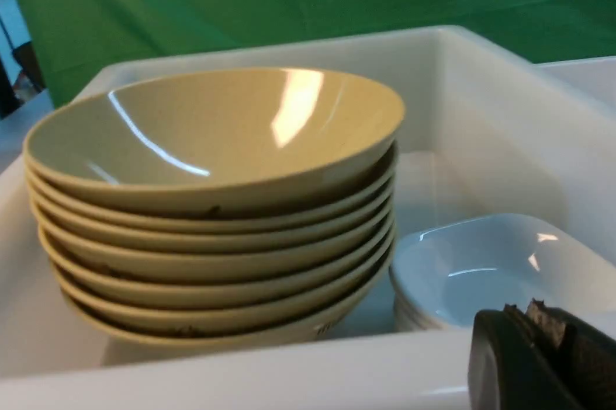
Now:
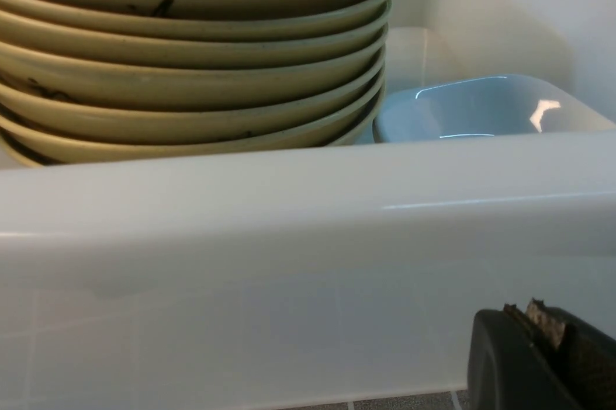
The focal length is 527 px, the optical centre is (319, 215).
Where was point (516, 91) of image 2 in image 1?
[515, 229]
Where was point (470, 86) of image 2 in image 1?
[472, 225]
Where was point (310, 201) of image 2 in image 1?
[332, 397]
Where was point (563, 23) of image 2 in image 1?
[552, 161]
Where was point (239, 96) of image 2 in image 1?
[271, 269]
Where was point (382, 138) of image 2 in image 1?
[396, 279]
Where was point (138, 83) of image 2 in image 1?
[191, 267]
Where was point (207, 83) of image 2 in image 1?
[246, 263]
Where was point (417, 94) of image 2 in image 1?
[425, 235]
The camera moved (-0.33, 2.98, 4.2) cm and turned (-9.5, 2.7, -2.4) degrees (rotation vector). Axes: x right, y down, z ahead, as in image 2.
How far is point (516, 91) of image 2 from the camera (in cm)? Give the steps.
Match in image 1: (515, 229)
Lens distortion: small
Without the rotation = (515, 229) rotated by (9.5, -2.7, 2.4) degrees = (490, 149)
Parallax in y = 149 - 91 = 58 px
Pixels from centre = 149 - 215 = -66 px
Depth = (focal length * move down - pixels from centre * move ahead) / parallax = (527 * 2.98 - (-66) * 4.2) / 58 = (1570.46 - (-277.2)) / 58 = 1847.66 / 58 = 31.9 cm
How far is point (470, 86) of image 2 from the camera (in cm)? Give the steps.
Match in image 1: (472, 225)
Lens distortion: small
Without the rotation = (472, 225) rotated by (9.5, -2.7, 2.4) degrees = (448, 143)
Parallax in y = 143 - 86 = 57 px
Pixels from centre = 143 - 215 = -72 px
Depth = (focal length * move down - pixels from centre * move ahead) / parallax = (527 * 2.98 - (-72) * 4.2) / 57 = (1570.46 - (-302.4)) / 57 = 1872.86 / 57 = 32.9 cm
